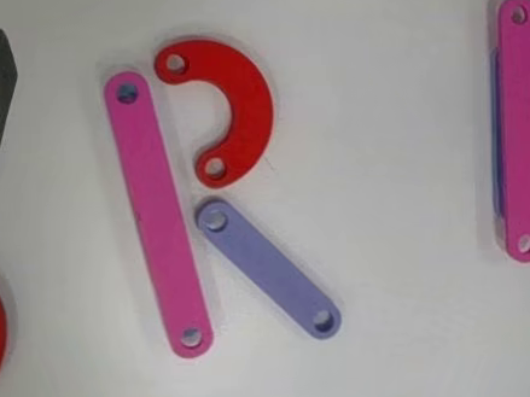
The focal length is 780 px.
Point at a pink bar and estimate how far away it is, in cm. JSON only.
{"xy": [127, 93], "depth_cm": 34.7}
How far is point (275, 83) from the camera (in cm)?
36.5
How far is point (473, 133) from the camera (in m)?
0.388
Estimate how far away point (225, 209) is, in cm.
35.6
